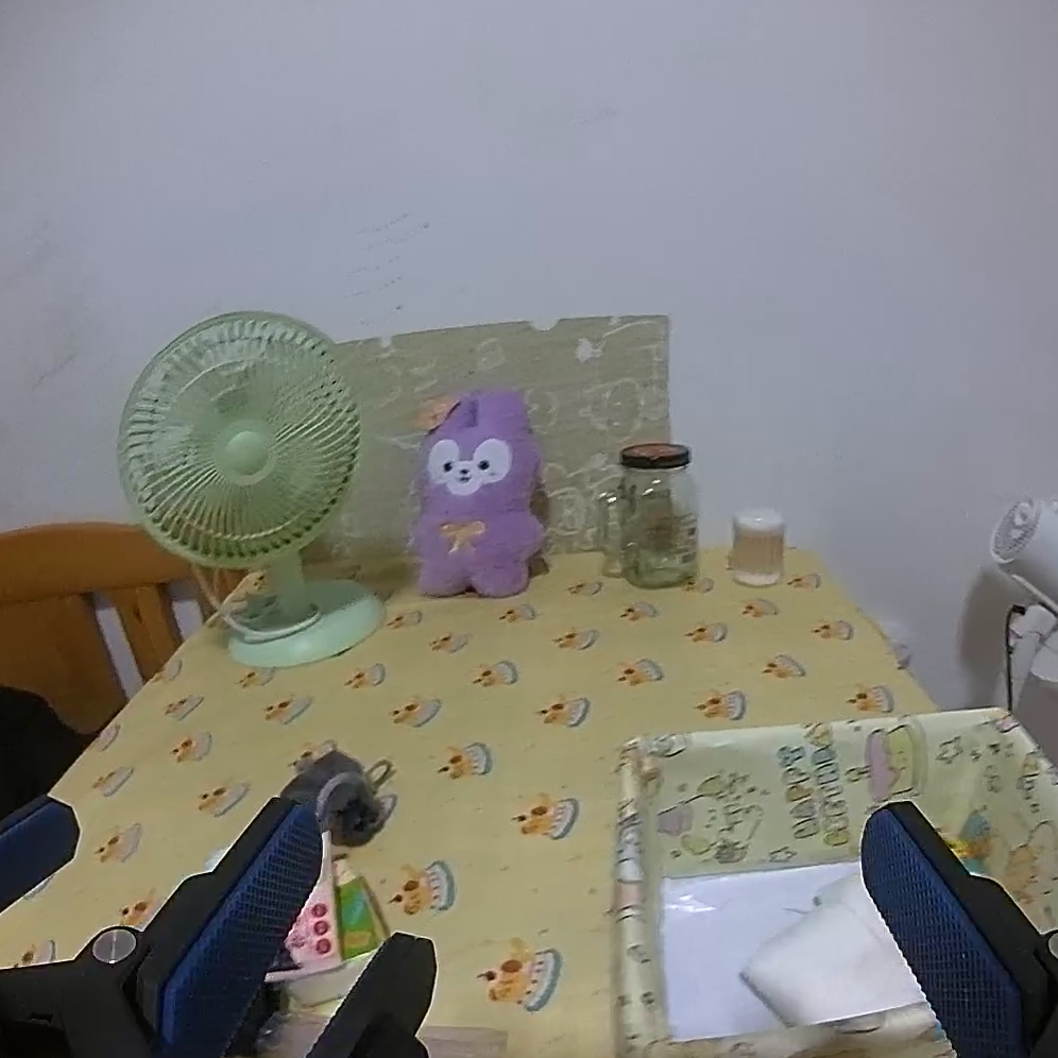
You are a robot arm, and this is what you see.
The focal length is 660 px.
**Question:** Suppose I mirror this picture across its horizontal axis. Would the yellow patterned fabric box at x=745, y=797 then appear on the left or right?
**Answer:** Right.

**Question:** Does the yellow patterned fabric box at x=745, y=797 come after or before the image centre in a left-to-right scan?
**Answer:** After.

